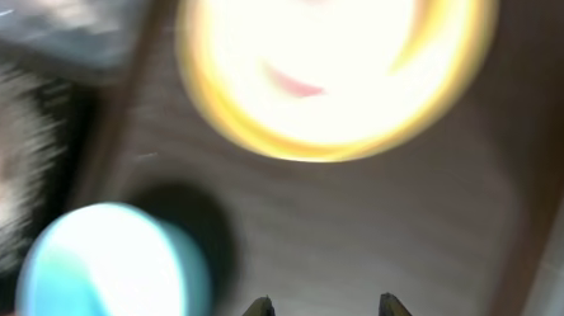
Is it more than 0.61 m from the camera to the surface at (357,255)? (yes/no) no
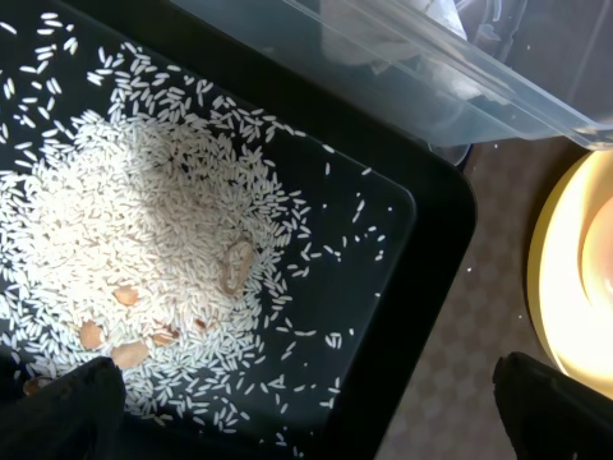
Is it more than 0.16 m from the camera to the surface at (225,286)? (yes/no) yes
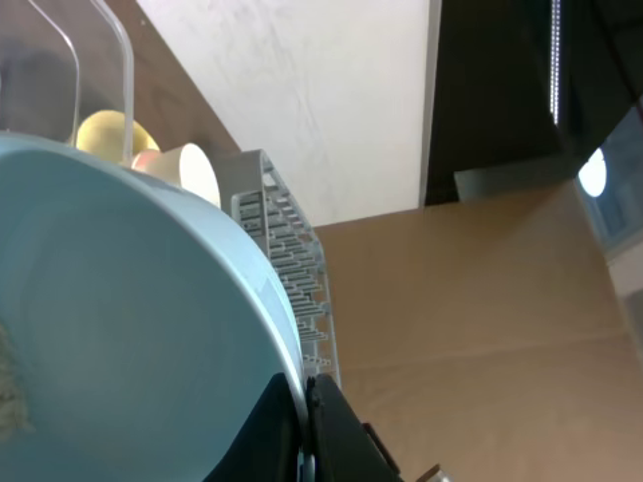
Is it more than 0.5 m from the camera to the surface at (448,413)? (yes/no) yes
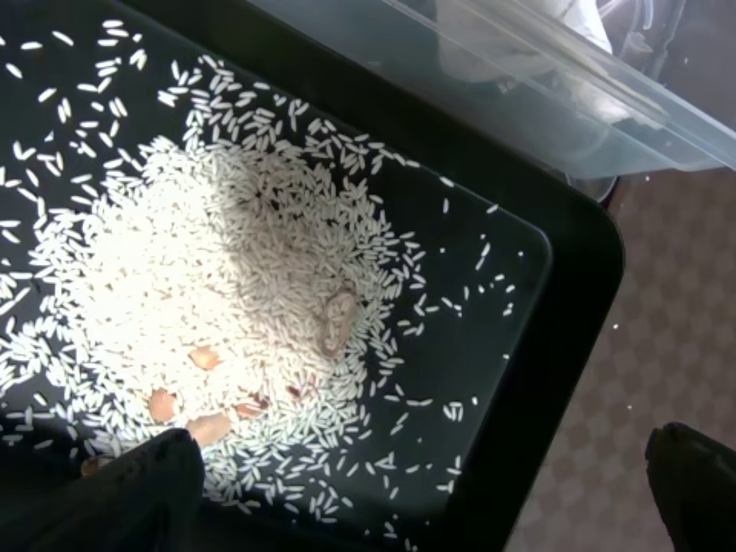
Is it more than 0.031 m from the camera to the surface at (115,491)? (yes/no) yes
